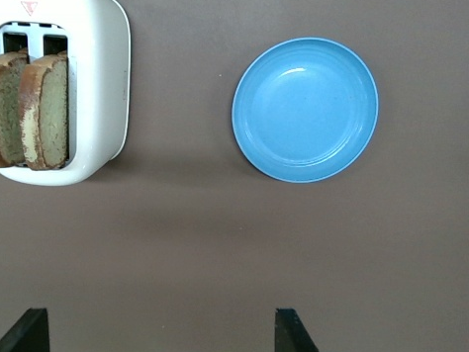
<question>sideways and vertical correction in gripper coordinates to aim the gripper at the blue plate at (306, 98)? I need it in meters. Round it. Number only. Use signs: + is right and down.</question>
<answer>+0.18, -0.13</answer>
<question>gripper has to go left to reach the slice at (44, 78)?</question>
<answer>yes</answer>
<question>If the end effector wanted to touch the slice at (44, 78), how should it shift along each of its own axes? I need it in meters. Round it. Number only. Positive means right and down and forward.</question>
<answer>-0.12, -0.13, +0.18</answer>
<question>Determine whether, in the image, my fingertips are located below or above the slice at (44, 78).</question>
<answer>below</answer>
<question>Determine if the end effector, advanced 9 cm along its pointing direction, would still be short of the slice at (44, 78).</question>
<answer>yes</answer>
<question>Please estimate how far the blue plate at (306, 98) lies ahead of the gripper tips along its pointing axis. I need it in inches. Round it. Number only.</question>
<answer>15</answer>
